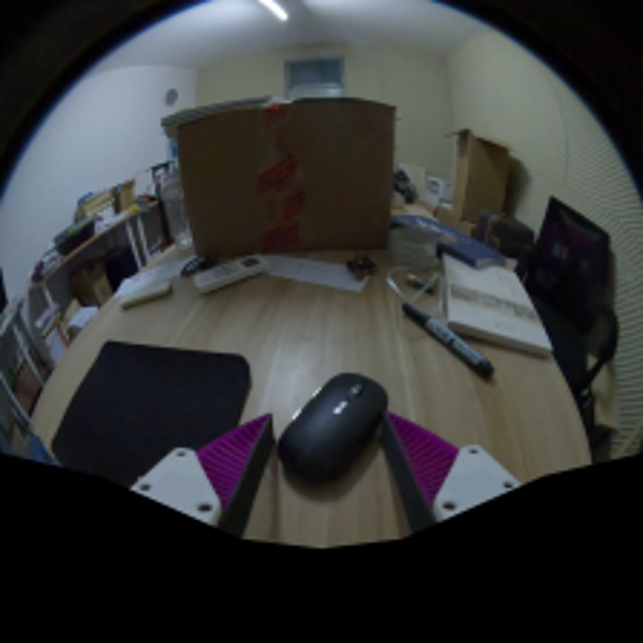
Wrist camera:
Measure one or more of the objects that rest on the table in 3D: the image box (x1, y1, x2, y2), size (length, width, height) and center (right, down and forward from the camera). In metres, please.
1. black computer mouse: [278, 373, 388, 482]; [0.089, 0.050, 0.038]; [0.010, 0.082, 0.175] m

